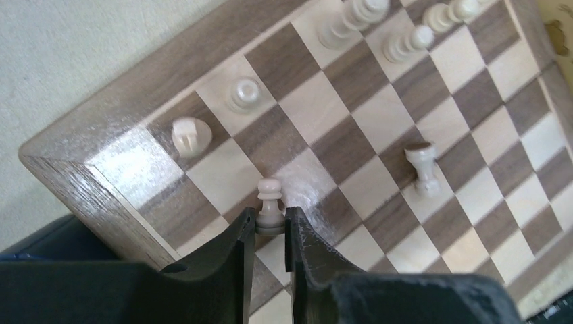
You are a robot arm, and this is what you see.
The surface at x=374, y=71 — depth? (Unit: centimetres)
around 16.6 centimetres
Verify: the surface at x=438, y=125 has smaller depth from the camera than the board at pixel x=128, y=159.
no
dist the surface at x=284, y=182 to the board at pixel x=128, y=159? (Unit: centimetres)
around 8.1 centimetres
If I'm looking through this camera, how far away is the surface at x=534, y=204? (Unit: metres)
around 0.209 metres
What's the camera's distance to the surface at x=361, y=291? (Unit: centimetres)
around 3.2 centimetres
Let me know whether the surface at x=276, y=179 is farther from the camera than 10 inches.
no
